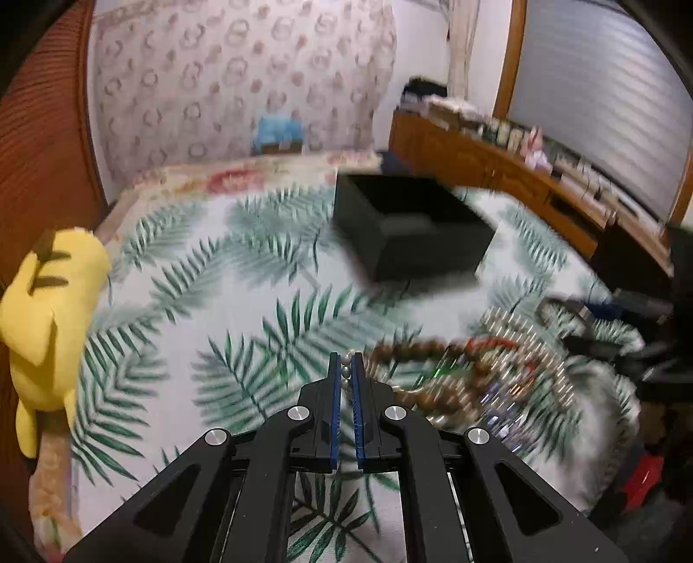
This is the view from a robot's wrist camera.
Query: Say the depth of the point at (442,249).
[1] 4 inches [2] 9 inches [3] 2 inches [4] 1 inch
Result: 2
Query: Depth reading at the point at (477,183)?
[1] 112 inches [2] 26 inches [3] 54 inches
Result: 3
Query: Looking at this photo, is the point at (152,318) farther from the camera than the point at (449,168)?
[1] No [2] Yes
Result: 1
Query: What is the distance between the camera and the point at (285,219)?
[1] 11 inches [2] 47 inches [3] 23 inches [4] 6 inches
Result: 1
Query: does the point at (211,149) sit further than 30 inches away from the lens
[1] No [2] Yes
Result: 2
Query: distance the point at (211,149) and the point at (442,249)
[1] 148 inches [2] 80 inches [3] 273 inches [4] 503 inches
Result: 2
